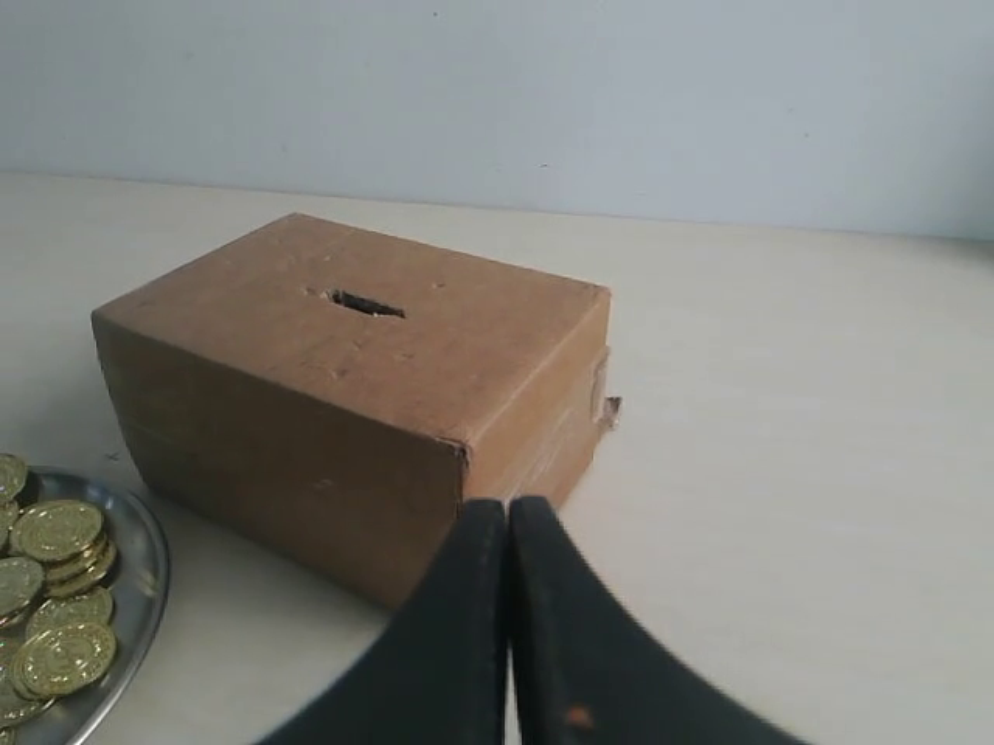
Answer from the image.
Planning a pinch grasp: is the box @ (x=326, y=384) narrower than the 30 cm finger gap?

yes

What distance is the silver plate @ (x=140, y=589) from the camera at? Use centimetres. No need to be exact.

33 cm

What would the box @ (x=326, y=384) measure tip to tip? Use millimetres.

234 mm

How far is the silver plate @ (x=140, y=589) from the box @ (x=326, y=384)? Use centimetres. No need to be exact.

14 cm

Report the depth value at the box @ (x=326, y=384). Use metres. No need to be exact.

0.29 m

